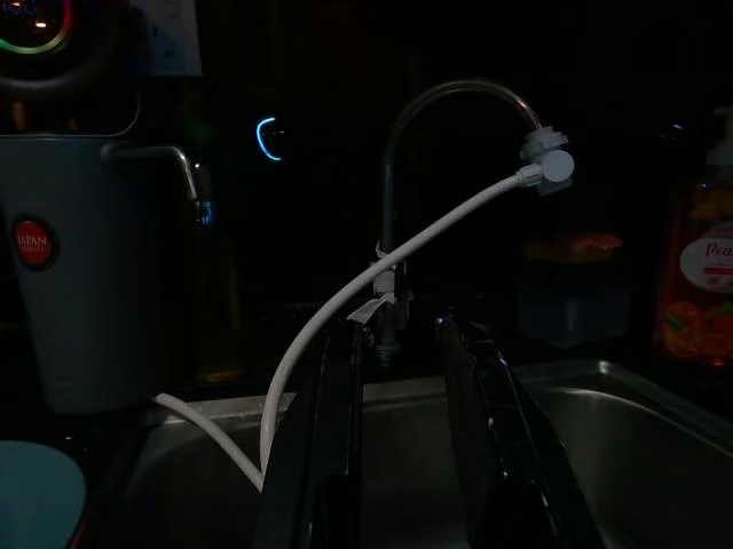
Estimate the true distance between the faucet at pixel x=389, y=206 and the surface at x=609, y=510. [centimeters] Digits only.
42.5
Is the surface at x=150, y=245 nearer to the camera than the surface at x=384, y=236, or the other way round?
surface at x=150, y=245
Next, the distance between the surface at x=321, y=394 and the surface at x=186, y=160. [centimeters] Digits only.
29.7
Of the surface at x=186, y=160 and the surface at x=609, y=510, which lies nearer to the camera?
surface at x=186, y=160
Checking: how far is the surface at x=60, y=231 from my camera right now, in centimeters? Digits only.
38.5
